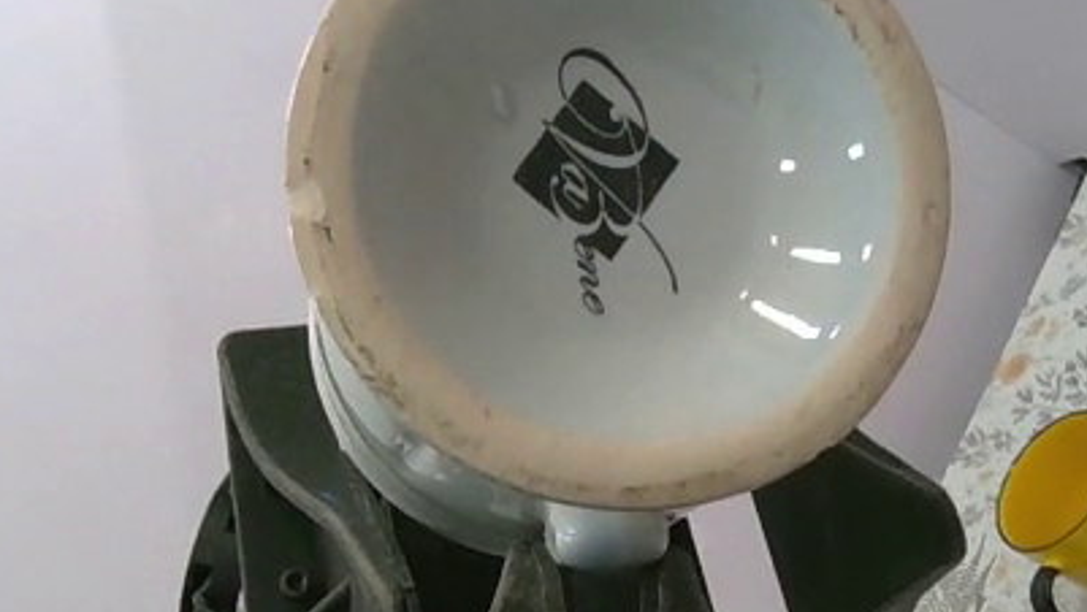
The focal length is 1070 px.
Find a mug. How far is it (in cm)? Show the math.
Location: (616, 142)
Edge pixels: (299, 257), (944, 152)
Size in the image = sqrt((944 - 299)^2 + (257 - 152)^2) = 653 px
Physical size: about 6.3 cm
Distance from the camera = focal length * physical size / size in the image = 1070 * 6.3 / 653 = 10.3 cm
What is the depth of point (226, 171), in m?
0.761
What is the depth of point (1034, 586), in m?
0.568
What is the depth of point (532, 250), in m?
0.107
